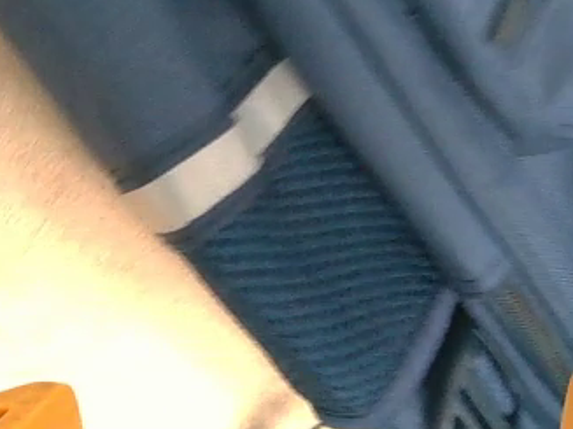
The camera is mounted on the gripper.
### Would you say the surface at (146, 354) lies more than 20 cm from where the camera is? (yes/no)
No.

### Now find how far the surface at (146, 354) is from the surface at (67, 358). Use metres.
0.018 m.

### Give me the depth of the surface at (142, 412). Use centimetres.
16.6 cm.

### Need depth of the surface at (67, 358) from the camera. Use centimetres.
15.7 cm.

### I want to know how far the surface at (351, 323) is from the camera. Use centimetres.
15.3 cm.

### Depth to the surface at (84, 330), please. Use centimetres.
16.0 cm.

